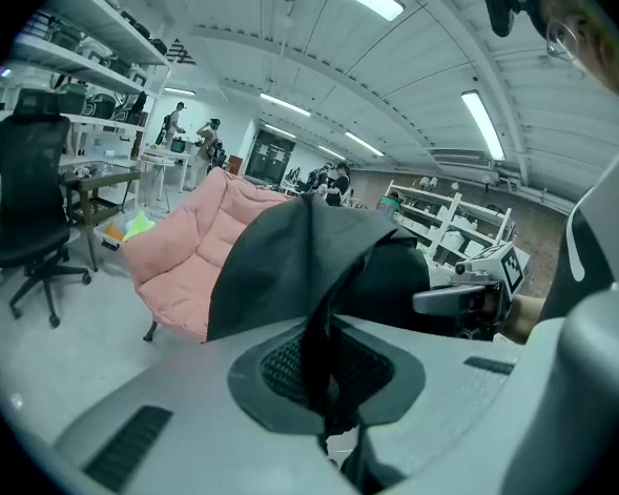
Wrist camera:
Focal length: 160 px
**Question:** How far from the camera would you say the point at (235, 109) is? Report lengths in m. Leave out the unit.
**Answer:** 3.81

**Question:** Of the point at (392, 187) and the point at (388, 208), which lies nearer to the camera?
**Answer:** point at (388, 208)

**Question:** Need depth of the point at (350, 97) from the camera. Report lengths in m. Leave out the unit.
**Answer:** 2.35

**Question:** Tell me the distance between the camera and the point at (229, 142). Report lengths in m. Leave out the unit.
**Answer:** 4.29

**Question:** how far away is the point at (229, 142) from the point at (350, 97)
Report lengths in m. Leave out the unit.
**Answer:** 3.96

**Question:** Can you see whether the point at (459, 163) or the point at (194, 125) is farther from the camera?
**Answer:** point at (194, 125)

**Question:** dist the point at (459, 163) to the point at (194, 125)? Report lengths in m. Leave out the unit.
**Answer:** 7.21

